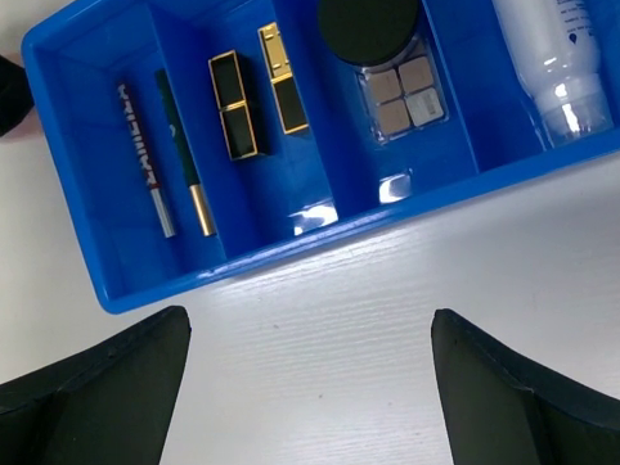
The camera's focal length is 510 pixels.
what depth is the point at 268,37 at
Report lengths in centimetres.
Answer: 34.7 centimetres
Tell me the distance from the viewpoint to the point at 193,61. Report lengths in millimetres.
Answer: 364 millimetres
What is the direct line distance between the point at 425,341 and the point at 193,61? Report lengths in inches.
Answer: 10.1 inches
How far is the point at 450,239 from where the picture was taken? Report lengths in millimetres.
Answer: 335 millimetres
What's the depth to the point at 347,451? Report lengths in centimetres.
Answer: 37.2 centimetres
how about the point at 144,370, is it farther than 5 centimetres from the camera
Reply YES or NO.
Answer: YES
